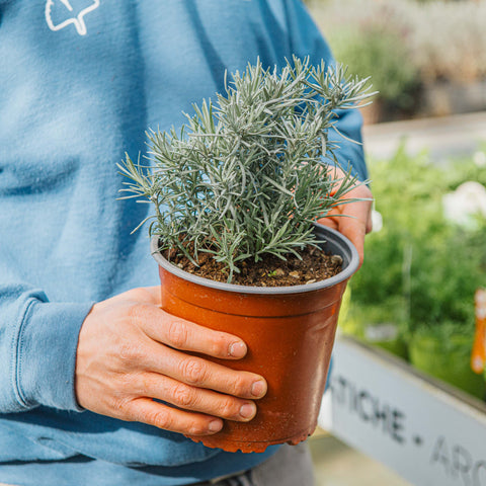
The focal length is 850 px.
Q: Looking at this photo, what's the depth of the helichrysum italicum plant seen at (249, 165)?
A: approx. 0.580 meters
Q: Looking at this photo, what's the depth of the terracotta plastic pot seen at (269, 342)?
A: approx. 0.599 meters
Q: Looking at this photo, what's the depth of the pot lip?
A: approx. 0.571 meters
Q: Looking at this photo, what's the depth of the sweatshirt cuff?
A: approx. 0.638 meters
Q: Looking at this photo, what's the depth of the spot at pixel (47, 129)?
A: approx. 0.720 meters
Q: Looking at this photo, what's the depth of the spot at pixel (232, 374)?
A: approx. 0.600 meters
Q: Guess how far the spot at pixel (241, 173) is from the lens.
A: approx. 0.575 meters
